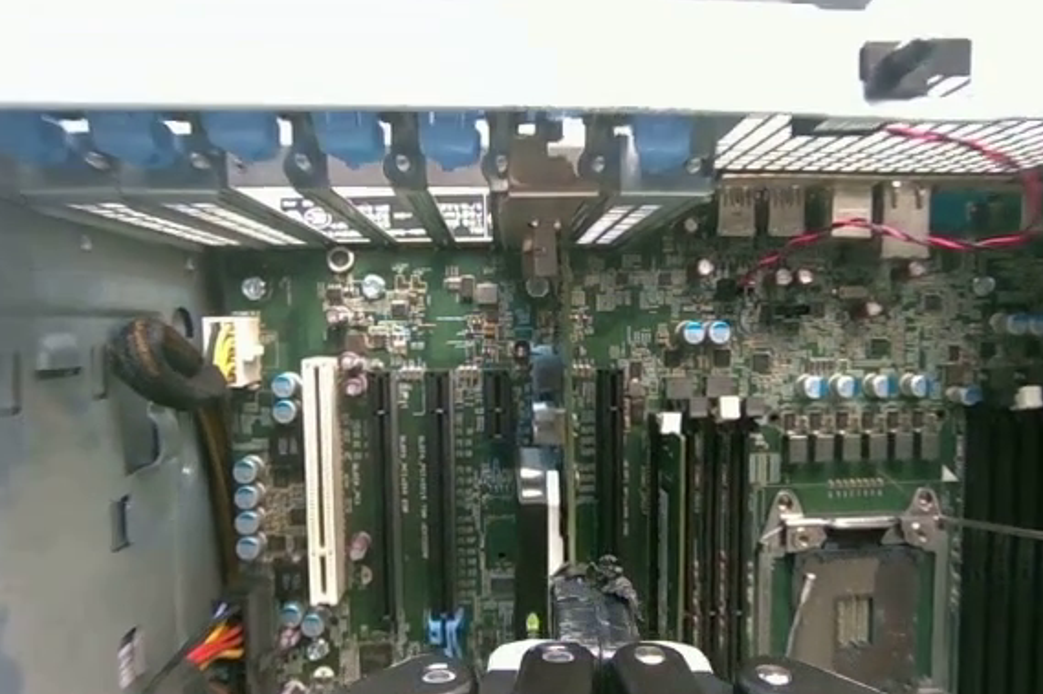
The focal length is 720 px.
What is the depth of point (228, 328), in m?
0.233
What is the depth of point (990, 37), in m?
0.117
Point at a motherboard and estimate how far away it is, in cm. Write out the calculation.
Position in the image: (713, 407)
Endpoints: (233, 443), (961, 443)
Apparent size = 961 − 233 = 728 px
True size ≈ 27.3 cm
Depth = focal length × true size ÷ apparent size = 720 × 27.3 ÷ 728 = 27.0 cm
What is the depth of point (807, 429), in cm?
27.2
